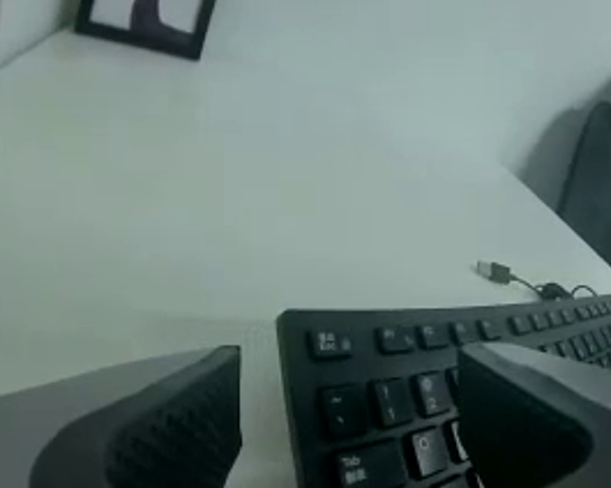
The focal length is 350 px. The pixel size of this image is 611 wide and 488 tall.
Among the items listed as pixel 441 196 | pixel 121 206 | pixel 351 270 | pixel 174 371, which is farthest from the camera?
pixel 441 196

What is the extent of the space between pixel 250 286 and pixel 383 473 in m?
0.110

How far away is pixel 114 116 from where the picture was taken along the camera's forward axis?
0.241m

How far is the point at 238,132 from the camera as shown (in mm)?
302

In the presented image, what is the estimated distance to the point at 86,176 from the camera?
18.6 cm

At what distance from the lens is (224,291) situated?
17.6cm

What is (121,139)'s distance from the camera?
0.225 meters

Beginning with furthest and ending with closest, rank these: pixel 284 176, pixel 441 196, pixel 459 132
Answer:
pixel 459 132 → pixel 441 196 → pixel 284 176

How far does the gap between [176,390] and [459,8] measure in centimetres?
60.2

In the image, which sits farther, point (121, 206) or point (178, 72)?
point (178, 72)

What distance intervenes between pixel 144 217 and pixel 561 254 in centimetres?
49.6

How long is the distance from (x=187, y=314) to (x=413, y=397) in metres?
0.101

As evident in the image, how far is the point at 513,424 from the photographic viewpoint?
75 mm

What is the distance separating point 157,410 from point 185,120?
0.262 m

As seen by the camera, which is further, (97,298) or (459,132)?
(459,132)

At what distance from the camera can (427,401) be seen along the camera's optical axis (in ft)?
0.374

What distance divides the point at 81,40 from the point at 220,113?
18.7 centimetres

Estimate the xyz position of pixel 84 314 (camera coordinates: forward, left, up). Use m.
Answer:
(0.132, 0.088, -0.030)

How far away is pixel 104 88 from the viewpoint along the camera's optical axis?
26.4 centimetres

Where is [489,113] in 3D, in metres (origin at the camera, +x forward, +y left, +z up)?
(0.595, -0.365, 0.252)

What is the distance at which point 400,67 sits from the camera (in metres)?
0.494

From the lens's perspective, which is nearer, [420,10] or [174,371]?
[174,371]

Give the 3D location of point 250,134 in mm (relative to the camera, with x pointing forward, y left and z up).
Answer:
(309, 53, 99)
